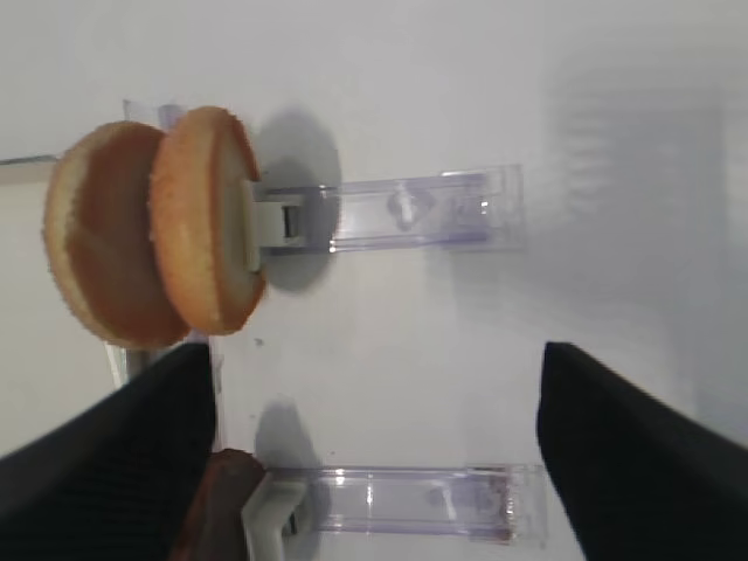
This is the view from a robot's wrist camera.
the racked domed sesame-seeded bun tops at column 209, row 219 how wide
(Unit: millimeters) The racked domed sesame-seeded bun tops at column 209, row 219 measures 39 mm across.
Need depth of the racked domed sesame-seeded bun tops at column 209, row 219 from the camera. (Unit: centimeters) Along the camera's viewing axis, the racked domed sesame-seeded bun tops at column 209, row 219 is 19.5 cm out.
